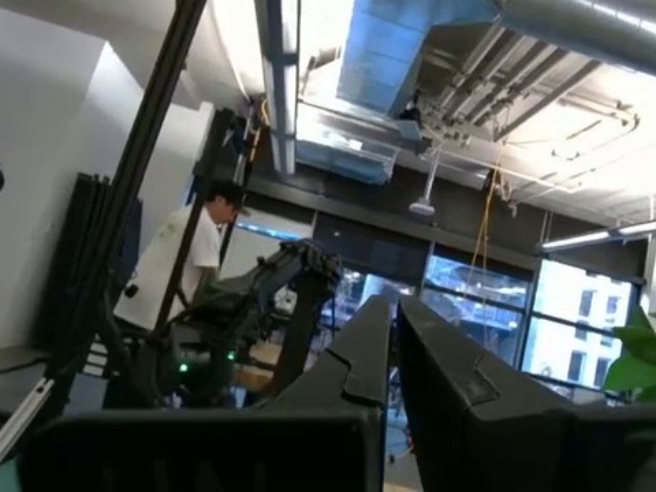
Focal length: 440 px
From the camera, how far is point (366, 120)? Point (366, 120) sits about 429 centimeters away.
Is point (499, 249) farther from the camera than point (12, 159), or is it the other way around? Point (499, 249) is the farther one.
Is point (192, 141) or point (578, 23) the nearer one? Point (578, 23) is nearer the lens.
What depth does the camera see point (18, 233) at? About 365 centimeters.
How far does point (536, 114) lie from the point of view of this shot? Its depth is about 354 centimeters.
